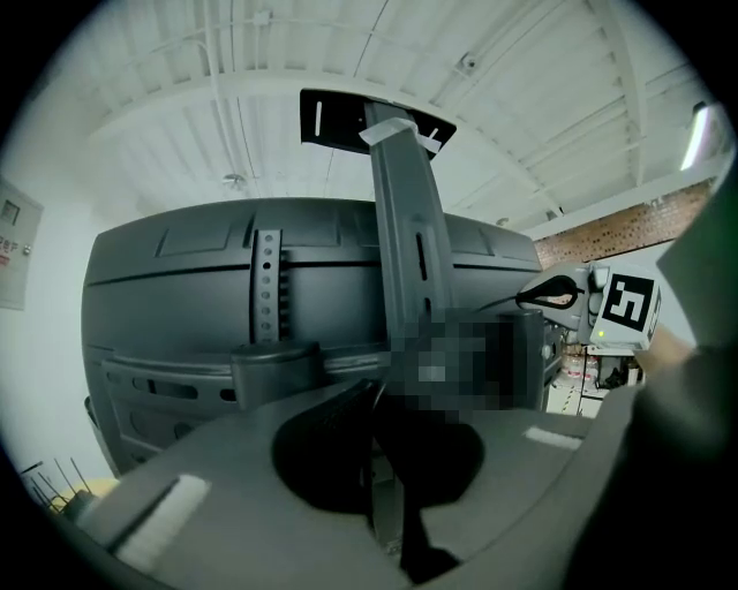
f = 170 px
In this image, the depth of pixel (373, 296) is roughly 224 millimetres.
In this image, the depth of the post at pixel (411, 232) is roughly 148 millimetres.
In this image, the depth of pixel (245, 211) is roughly 217 millimetres.
